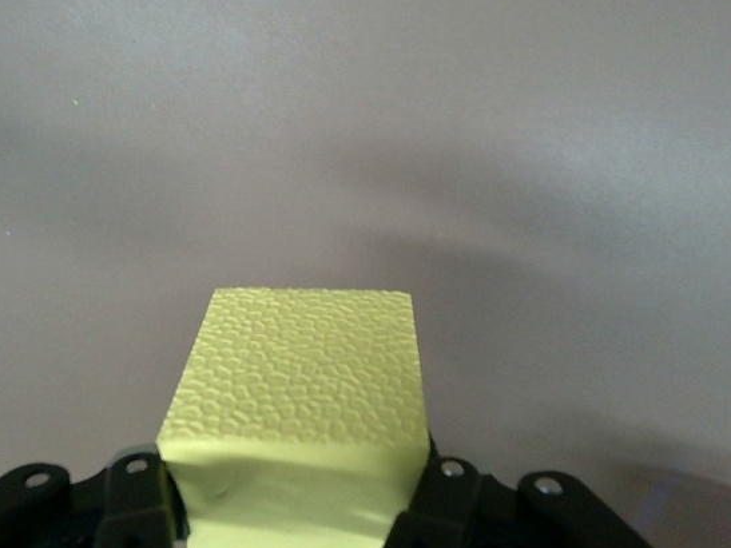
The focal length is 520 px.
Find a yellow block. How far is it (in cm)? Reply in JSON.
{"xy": [293, 436], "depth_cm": 11.2}
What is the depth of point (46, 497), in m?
0.102
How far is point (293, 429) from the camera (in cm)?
11.4
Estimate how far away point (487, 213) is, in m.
0.360
